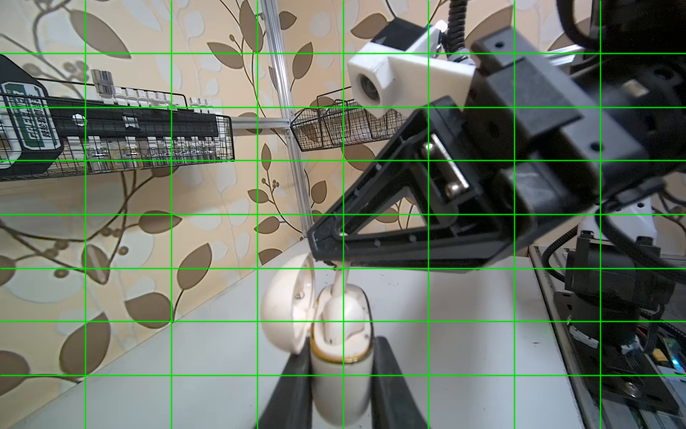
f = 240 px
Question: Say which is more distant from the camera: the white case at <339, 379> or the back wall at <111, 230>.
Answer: the back wall

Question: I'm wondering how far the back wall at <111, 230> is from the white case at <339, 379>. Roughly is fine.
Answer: roughly 615 millimetres

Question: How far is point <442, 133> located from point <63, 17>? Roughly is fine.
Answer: roughly 689 millimetres

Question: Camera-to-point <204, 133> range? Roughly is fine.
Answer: roughly 471 millimetres

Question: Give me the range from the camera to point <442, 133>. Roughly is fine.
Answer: roughly 103 millimetres

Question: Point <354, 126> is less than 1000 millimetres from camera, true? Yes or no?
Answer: yes

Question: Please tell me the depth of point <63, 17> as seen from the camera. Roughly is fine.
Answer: roughly 423 millimetres

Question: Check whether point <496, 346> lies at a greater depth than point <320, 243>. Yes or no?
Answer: yes

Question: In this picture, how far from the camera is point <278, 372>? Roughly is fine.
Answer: roughly 379 millimetres

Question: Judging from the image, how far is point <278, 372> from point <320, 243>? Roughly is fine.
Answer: roughly 356 millimetres

